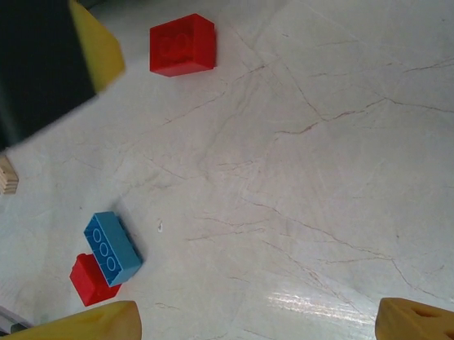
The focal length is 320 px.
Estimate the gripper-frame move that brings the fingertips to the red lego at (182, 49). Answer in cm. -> Move 5.0 cm left, 6.7 cm up and 17.6 cm forward.
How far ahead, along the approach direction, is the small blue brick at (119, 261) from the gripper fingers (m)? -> Still 0.160 m.
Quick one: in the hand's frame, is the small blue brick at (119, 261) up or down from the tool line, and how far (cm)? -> It's 10.4 cm down in the gripper's frame.
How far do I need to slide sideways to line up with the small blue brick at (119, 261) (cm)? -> Best guess: 12.0 cm left.
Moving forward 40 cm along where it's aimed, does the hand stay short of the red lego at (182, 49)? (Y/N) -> N.
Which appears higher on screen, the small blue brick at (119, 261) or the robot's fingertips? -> In the photo, the small blue brick at (119, 261) appears higher than the robot's fingertips.
